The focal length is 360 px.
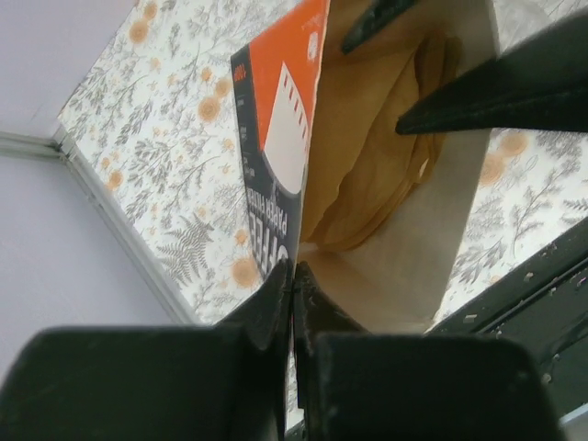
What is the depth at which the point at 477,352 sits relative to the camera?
3.2cm

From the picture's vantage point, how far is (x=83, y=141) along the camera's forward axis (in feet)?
2.17

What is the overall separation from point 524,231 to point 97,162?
2.256ft

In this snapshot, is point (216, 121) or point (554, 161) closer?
point (554, 161)

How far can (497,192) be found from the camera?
1.428 ft

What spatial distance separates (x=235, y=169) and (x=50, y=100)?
0.39 meters

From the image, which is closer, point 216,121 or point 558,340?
point 558,340

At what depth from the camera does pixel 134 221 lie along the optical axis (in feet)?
2.06

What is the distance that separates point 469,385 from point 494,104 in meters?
0.08

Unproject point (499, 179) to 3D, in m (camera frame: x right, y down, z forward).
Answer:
(0.249, -0.054, 0.434)

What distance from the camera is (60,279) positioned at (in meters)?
0.55

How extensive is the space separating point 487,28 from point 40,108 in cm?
76.3

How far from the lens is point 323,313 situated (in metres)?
0.09

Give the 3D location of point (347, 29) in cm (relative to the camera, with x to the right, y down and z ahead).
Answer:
(1.7, -6.3, 11.5)

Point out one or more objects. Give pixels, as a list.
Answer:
- coffee filters (377,175)
- filter box (276,147)

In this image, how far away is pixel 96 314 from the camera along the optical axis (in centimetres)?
55.6

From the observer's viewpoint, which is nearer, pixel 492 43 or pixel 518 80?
pixel 518 80

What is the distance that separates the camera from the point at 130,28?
24.26 inches
